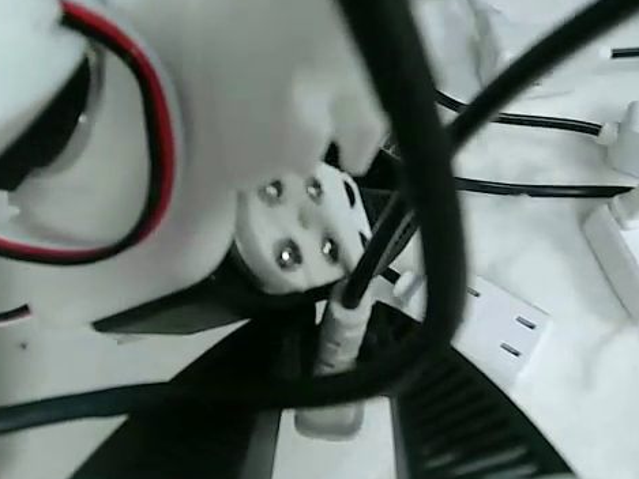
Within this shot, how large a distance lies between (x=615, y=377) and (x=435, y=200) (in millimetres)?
191

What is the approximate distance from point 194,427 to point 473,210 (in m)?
0.183

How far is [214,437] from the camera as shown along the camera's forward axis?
0.092 m

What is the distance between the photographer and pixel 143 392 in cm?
9.9

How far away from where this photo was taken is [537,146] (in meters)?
0.266

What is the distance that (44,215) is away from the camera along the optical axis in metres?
0.096

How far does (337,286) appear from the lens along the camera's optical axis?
120 millimetres

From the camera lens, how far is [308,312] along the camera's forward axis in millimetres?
131

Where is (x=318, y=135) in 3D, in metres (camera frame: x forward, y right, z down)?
(0.079, 0.000, -0.013)

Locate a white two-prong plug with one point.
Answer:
(335,365)

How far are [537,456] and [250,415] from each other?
43 millimetres

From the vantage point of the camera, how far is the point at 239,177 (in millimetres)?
88

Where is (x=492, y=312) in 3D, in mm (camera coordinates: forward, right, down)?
(209, 60, 25)

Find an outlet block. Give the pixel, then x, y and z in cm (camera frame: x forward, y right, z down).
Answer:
[504, 327], at (20.6, 6.3, 3.0)

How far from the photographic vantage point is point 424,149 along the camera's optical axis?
60mm

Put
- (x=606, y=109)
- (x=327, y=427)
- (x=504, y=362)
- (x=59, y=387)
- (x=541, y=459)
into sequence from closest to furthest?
(x=541, y=459)
(x=327, y=427)
(x=504, y=362)
(x=59, y=387)
(x=606, y=109)

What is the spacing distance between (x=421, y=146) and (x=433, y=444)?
4.9 cm

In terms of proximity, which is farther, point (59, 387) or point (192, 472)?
point (59, 387)

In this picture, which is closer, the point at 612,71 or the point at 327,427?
the point at 327,427
